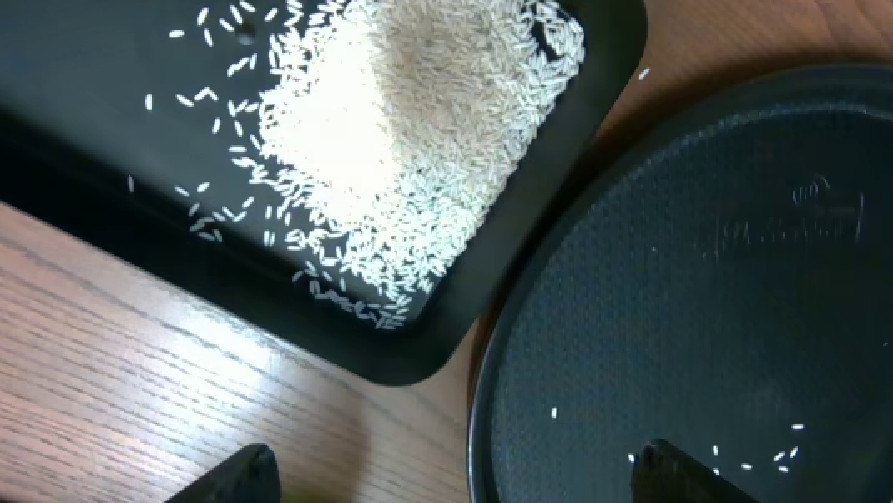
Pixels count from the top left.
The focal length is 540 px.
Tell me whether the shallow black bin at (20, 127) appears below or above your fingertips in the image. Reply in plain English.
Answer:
In the image, the shallow black bin at (20, 127) is above the fingertips.
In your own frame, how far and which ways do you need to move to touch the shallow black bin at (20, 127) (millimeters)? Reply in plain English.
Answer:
172 mm to the left, 32 mm up and 146 mm forward, gripper frame.
